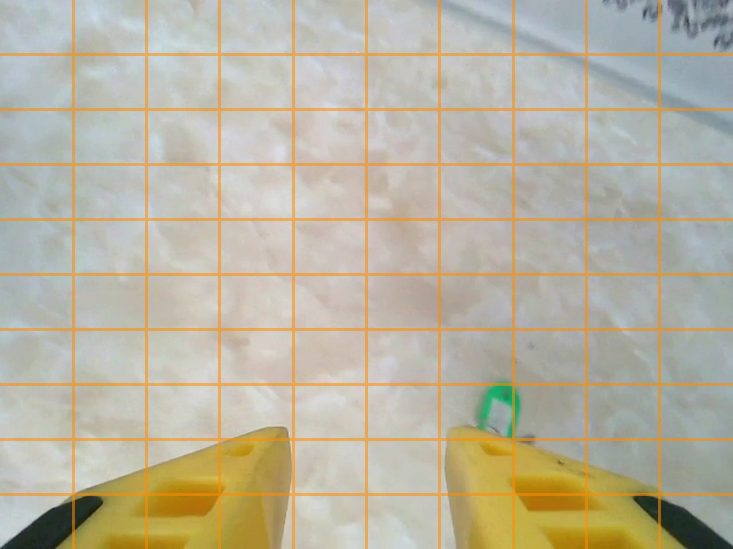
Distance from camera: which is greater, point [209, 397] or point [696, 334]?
Point [696, 334].

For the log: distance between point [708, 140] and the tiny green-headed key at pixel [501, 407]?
11.8 inches.

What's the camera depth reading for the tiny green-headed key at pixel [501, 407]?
9.9 inches.

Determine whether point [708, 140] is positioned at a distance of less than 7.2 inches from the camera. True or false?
False.

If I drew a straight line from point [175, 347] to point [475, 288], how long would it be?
7.3 inches.

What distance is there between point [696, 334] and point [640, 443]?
3.4 inches.

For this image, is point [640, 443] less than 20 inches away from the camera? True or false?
True.

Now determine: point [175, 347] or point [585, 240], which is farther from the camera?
Point [585, 240].

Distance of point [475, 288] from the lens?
11.3 inches.

